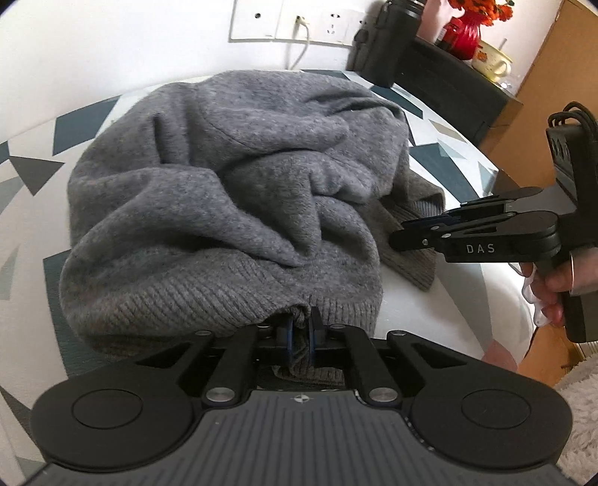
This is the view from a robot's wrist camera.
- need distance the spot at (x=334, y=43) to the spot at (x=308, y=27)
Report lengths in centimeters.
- Approx. 12.2 cm.
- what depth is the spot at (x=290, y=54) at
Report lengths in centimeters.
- Approx. 46.5 cm.
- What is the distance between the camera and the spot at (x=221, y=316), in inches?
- Approx. 4.7 in.
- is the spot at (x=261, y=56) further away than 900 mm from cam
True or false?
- False.
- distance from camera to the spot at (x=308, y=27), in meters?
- Approx. 0.396 m.
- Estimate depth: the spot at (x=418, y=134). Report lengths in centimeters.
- Approx. 44.3 cm.
